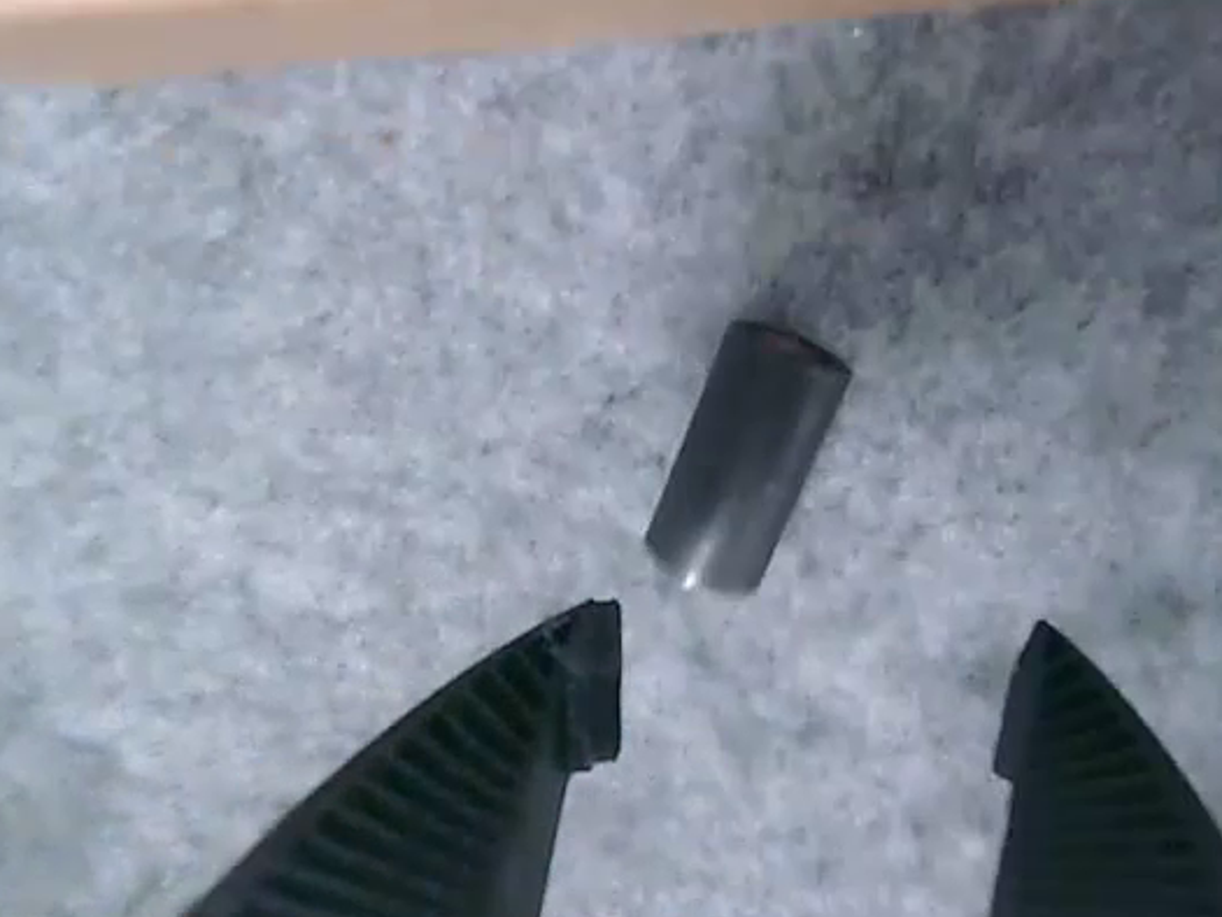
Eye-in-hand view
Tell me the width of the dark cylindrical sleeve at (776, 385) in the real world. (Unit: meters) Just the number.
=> 0.018
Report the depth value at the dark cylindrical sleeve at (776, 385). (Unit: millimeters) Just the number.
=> 137
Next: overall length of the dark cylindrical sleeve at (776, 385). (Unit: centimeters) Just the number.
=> 3.8
